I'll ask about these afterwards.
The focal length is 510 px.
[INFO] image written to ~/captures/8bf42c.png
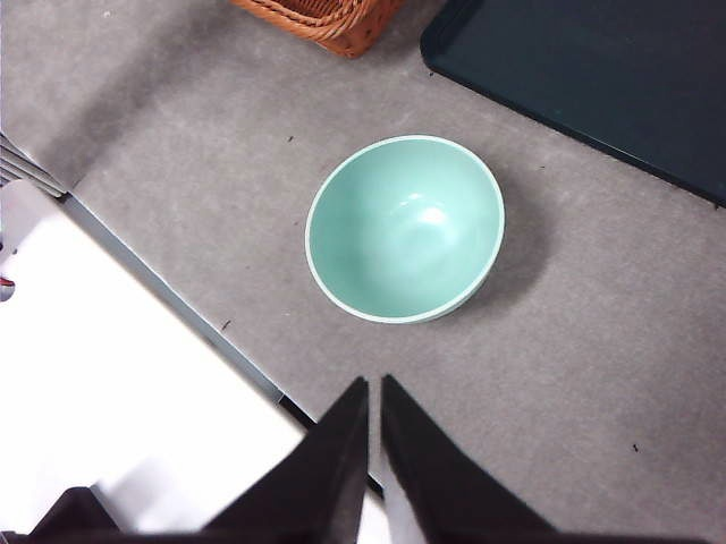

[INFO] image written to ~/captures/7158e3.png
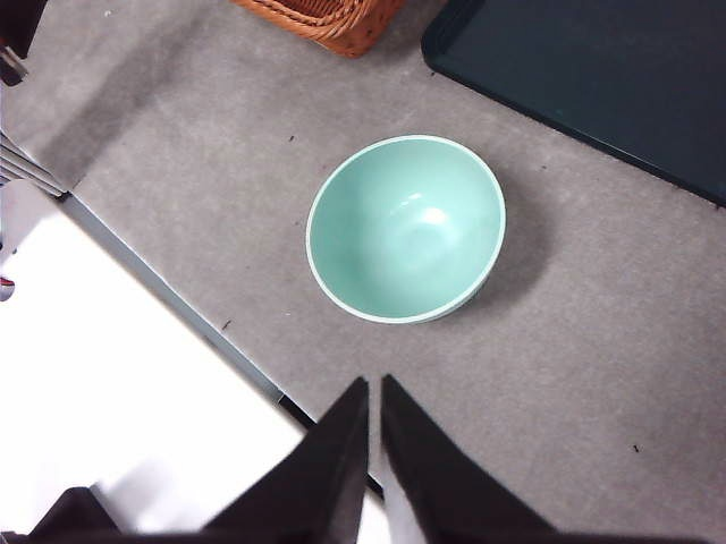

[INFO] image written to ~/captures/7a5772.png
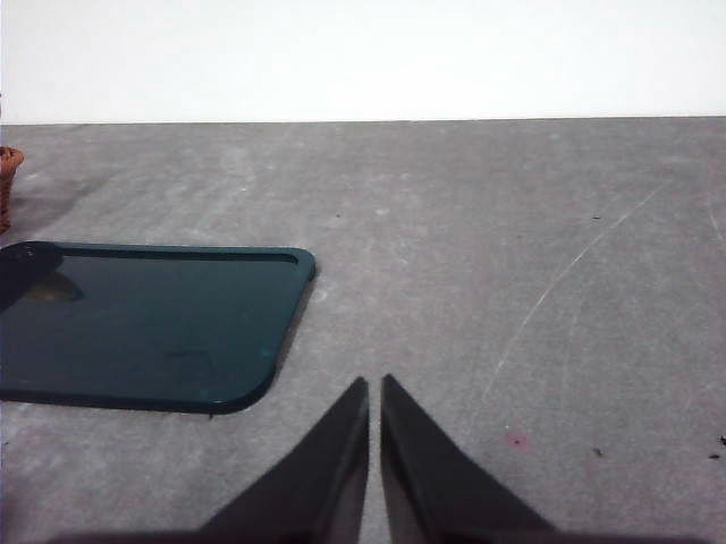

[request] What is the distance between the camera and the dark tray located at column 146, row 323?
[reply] 34 centimetres
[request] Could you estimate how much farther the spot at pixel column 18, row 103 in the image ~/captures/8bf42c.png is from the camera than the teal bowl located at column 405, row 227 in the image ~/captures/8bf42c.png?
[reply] 18 centimetres
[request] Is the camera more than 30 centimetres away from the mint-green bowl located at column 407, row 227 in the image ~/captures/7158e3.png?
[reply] yes
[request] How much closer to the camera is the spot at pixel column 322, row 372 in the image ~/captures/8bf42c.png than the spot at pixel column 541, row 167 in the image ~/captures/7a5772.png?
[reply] 20 centimetres
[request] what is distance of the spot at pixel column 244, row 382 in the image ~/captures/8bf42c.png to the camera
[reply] 36 centimetres
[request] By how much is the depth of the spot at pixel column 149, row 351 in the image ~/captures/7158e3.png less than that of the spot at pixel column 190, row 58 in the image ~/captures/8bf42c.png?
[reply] 9 centimetres
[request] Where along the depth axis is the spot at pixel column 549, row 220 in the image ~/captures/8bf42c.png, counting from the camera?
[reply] 33 centimetres
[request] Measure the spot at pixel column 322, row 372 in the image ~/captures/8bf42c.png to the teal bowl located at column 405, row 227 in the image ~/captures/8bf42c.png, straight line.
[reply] 12 centimetres
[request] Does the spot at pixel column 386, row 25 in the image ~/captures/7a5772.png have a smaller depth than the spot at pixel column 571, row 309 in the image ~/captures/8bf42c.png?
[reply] no
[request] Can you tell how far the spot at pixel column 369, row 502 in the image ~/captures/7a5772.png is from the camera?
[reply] 23 centimetres
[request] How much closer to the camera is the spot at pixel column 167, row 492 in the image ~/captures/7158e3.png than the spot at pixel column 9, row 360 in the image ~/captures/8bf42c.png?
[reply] 8 centimetres
